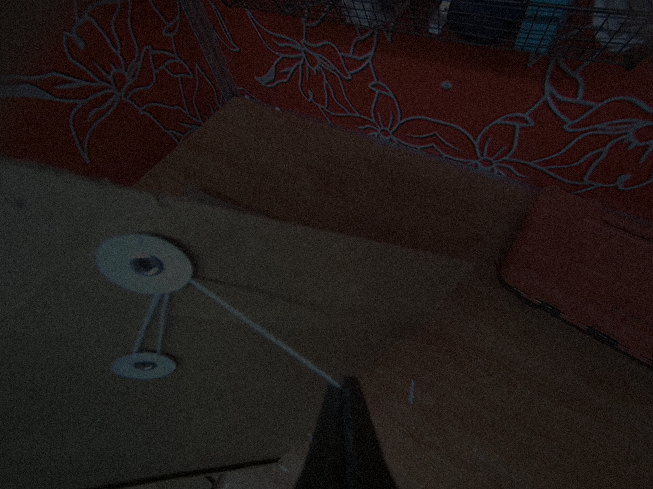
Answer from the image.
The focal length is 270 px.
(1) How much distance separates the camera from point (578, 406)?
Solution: approx. 33.6 centimeters
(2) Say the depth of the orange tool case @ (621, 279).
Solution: approx. 34.9 centimeters
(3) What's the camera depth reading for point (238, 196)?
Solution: approx. 61.6 centimeters
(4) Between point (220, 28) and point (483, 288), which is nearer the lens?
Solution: point (483, 288)
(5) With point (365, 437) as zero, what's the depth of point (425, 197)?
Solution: approx. 47.1 centimeters
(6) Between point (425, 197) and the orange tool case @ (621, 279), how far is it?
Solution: approx. 30.9 centimeters
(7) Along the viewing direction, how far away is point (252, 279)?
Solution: approx. 8.3 centimeters
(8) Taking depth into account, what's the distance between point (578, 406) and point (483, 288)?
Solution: approx. 17.3 centimeters
